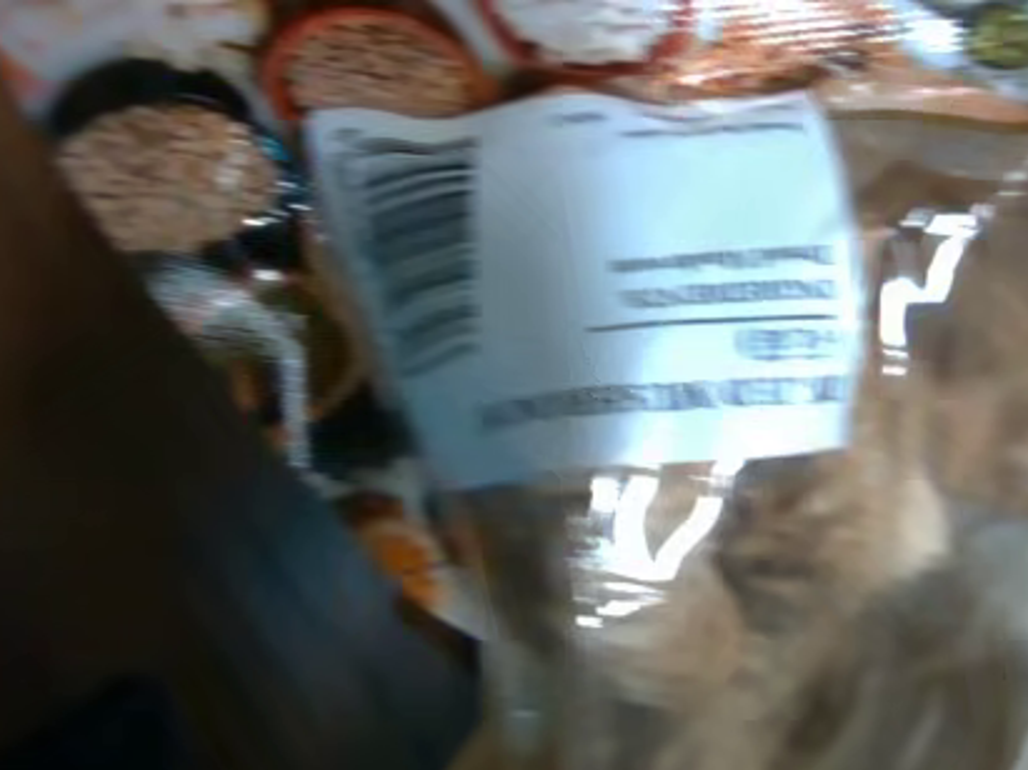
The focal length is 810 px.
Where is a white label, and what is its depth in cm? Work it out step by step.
Pixel: (596, 241)
Edge pixels: (362, 302), (860, 252)
Size in pixels = √((860 − 362)² + (302 − 252)²) = 501 px
Actual size ≈ 4.6 cm
Depth = focal length × actual size ÷ size in pixels = 810 × 4.6 ÷ 501 = 7.4 cm
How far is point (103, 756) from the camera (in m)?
0.080
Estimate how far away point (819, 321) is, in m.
0.071
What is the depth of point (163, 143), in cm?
7.5
